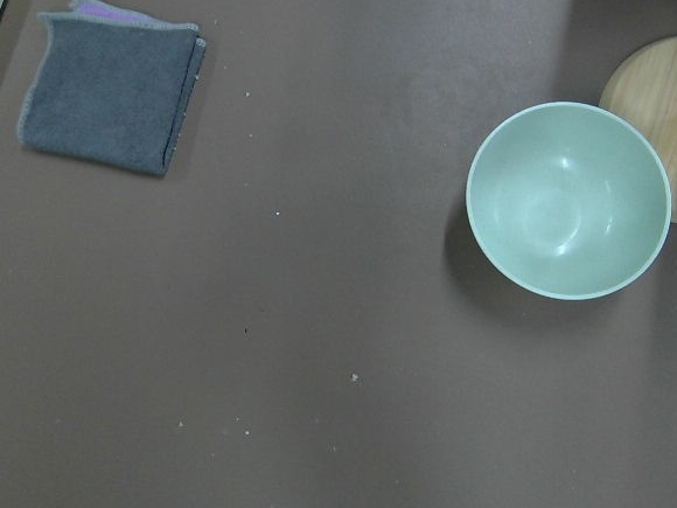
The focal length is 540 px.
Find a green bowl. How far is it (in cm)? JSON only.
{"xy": [569, 197], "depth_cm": 40.3}
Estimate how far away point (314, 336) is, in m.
0.41
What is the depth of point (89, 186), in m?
0.43
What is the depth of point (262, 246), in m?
0.42
